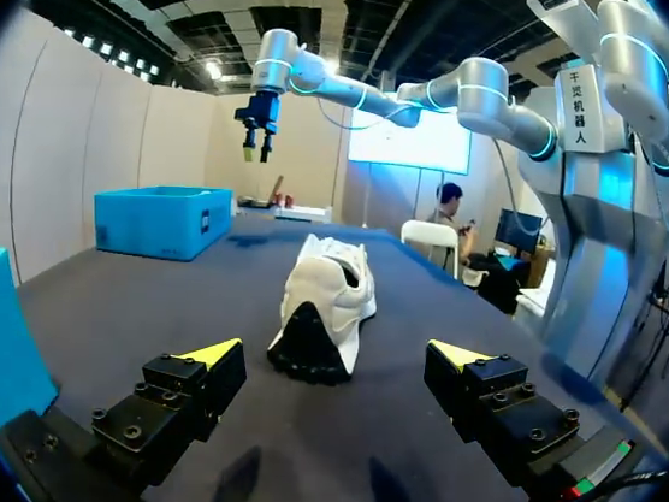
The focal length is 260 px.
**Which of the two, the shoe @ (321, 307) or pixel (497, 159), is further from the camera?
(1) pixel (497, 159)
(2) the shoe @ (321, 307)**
1

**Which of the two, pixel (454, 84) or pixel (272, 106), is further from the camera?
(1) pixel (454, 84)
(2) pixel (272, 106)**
2

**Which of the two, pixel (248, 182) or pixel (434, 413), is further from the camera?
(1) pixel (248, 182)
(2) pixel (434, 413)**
1

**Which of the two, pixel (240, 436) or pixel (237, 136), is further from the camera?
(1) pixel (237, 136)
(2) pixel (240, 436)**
1

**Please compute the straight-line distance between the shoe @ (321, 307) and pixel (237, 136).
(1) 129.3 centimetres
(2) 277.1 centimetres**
2

